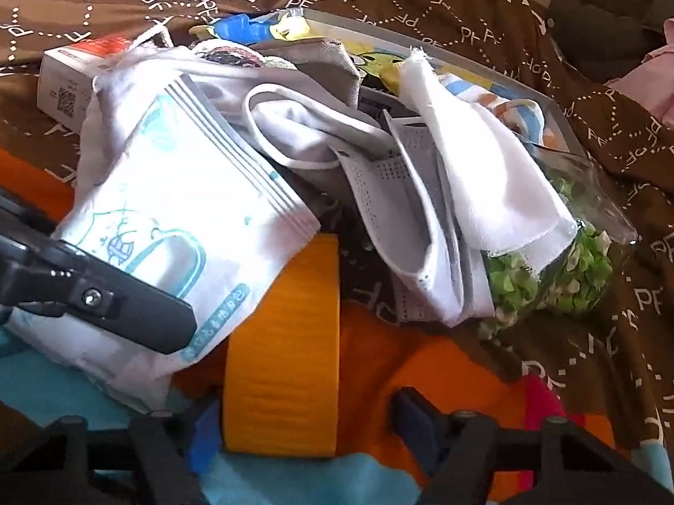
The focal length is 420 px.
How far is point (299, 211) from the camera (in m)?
0.148
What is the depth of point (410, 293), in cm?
19.5
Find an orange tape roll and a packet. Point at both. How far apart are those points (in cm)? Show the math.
Orange tape roll: pixel (285, 343), depth ~ 14.4 cm
Packet: pixel (173, 219), depth ~ 13.0 cm
Offset in the image plane ~ 5.5 cm
Depth offset = 14.4 - 13.0 = 1.4 cm
Straight-line distance = sqrt(offset in the image plane**2 + depth offset**2) = sqrt(5.5**2 + 1.4**2) = 5.7 cm
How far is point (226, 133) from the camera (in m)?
0.134
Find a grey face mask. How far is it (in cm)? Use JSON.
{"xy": [398, 196], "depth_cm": 15.8}
